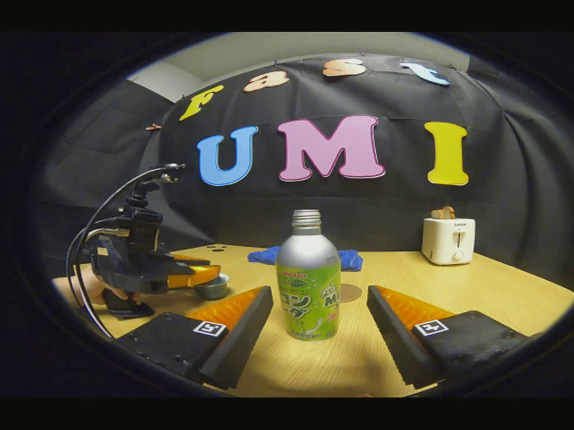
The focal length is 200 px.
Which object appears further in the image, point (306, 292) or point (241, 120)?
point (241, 120)

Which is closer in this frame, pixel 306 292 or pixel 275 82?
pixel 306 292

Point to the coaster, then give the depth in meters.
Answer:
[351,292], 0.327 meters

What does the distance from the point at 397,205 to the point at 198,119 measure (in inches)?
40.09

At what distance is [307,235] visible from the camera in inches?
6.93

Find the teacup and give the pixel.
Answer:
[211, 289]

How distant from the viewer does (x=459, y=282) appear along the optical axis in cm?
24.6

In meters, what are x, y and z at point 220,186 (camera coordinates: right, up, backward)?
(-0.284, 0.136, -0.771)

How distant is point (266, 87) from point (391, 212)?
815 millimetres

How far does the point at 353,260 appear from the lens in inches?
19.04

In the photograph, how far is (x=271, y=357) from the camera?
0.16 metres

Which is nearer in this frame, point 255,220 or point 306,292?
point 306,292

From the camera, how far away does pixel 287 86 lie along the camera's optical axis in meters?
0.66

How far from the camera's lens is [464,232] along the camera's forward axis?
31.3cm

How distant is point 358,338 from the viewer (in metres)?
0.18

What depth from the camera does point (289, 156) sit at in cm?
65.8

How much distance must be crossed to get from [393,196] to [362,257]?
0.25m

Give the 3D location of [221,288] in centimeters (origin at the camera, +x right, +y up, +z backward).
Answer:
(-12.4, -14.8, -30.8)

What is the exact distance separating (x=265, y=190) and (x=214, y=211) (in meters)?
0.27
